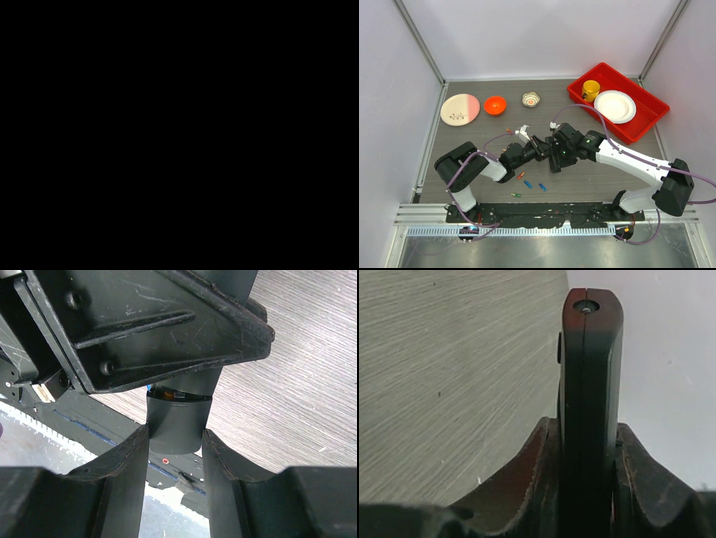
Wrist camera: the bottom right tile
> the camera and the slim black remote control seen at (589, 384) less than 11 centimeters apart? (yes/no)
yes
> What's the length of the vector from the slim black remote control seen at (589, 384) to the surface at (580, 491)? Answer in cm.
2.6
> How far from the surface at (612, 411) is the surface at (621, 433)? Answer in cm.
3.1
